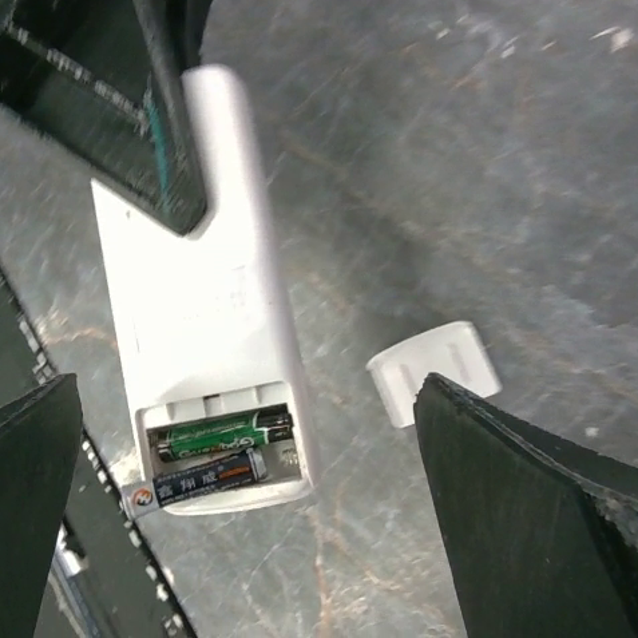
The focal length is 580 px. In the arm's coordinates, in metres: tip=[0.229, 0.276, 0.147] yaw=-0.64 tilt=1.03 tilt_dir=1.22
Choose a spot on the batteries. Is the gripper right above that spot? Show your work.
Batteries: at (222, 434)
Going straight down, the gripper lands at: (270, 382)
Offset right in the picture ≈ -0.016 m
Offset up in the picture ≈ -0.016 m
Picture right, in the arm's axes = (cos(yaw), sin(yaw)) = (cos(-0.64), sin(-0.64)) = (0.802, -0.597)
Picture up, in the arm's axes = (-sin(yaw), cos(yaw)) = (0.597, 0.802)
Move = offset right × picture right + offset up × picture up = -0.016 × (0.802, -0.597) + (-0.016) × (0.597, 0.802) = (-0.022, -0.003) m
New position = tip + move = (0.229, 0.276) + (-0.022, -0.003) = (0.207, 0.273) m
Distance to move = √((-0.022)² + (-0.003)²) = 0.022 m
Lined up (within 0.02 m)? 0.022 ≥ 0.02, so no
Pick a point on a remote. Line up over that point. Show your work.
Remote: at (203, 332)
Going straight down, the gripper lands at: (270, 382)
Offset right in the picture ≈ -0.019 m
Offset up in the picture ≈ 0.014 m
Picture right, in the arm's axes = (cos(yaw), sin(yaw)) = (cos(-0.64), sin(-0.64)) = (0.802, -0.597)
Picture up, in the arm's axes = (-sin(yaw), cos(yaw)) = (0.597, 0.802)
Move = offset right × picture right + offset up × picture up = -0.019 × (0.802, -0.597) + 0.014 × (0.597, 0.802) = (-0.007, 0.023) m
New position = tip + move = (0.229, 0.276) + (-0.007, 0.023) = (0.222, 0.299) m
Distance to move = √((-0.007)² + 0.023²) = 0.024 m
Lined up already (within 0.02 m)? 0.024 ≥ 0.02, so no
